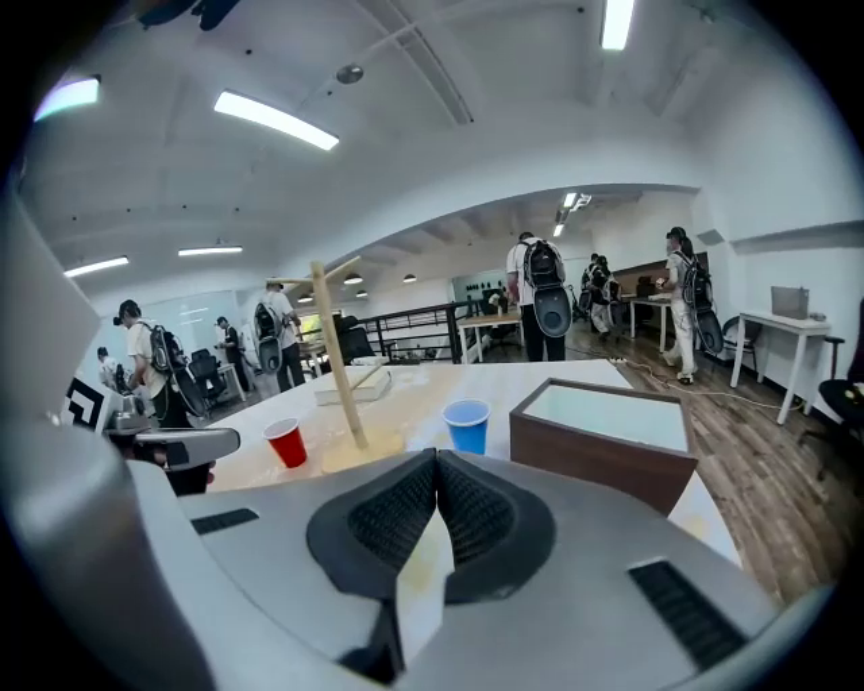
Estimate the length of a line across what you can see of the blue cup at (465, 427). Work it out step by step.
Physical size ≈ 6.0 cm
Edges: (448, 427), (488, 427)
Size in pixels = 488 - 448 = 40 px
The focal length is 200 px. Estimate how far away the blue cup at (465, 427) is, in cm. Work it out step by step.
Distance from the camera = focal length * physical size / size in pixels = 200 * 6.0 / 40 = 30.0 cm
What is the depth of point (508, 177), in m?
2.186
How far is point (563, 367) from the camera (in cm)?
59.1
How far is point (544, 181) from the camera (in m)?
2.027
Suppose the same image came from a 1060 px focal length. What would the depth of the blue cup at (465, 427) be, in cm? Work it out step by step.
Distance from the camera = focal length * physical size / size in pixels = 1060 * 6.0 / 40 = 159.0 cm
